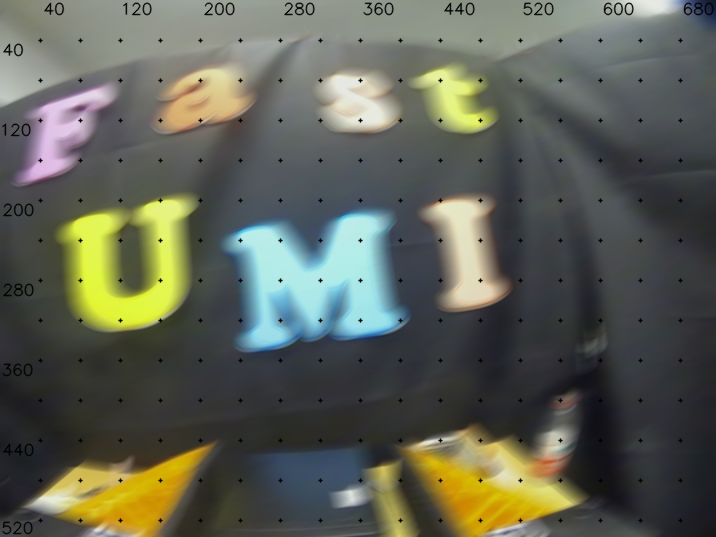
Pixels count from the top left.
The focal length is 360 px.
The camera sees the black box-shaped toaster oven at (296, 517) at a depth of 10.9 in.
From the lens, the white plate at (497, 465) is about 14.9 in away.
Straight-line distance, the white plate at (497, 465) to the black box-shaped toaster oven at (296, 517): 10.9 in.
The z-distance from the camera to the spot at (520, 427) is 30.7 in.
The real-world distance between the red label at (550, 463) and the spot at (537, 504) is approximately 22.2 in.
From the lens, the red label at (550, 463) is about 18.0 in away.
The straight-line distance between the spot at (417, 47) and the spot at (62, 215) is 45.8 in.
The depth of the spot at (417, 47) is 36.6 in.
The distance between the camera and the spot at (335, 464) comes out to 15.8 in.
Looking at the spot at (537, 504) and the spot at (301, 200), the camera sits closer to the spot at (537, 504).
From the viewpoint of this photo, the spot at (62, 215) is 23.6 in away.
